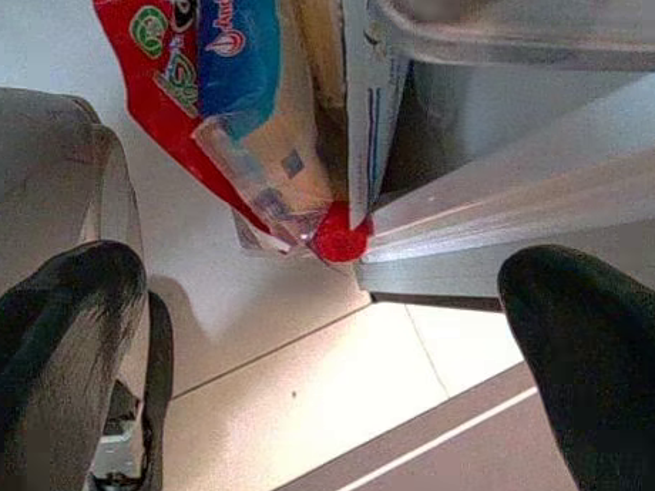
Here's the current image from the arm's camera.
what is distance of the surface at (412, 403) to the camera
62.8 cm.
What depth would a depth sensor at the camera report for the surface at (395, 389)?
62.7 cm.
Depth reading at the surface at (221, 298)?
59.6 cm.
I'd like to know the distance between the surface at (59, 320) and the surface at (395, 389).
58.4 cm.
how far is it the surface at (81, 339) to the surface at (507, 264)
7.4 cm.
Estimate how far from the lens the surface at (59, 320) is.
7.0 cm.
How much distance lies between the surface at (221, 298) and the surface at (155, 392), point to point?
11.3 cm.
